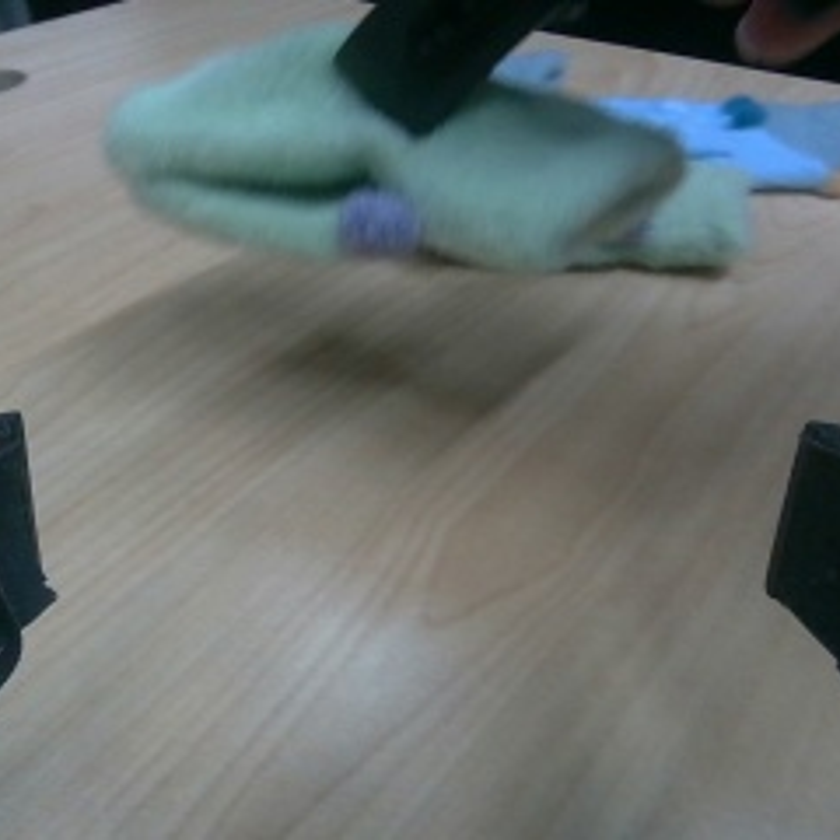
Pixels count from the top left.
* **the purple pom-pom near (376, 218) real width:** 0.015 m.
